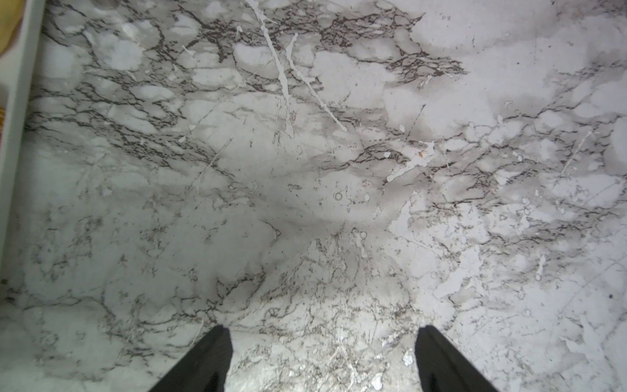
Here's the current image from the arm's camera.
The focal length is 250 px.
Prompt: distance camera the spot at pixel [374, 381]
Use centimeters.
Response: 15.4

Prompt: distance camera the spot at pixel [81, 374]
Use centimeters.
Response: 13.7

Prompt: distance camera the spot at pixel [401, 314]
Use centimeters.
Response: 16.2

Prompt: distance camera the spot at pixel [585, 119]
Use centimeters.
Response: 20.0

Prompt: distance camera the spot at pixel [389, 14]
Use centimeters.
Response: 19.0

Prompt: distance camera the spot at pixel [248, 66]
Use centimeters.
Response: 17.1

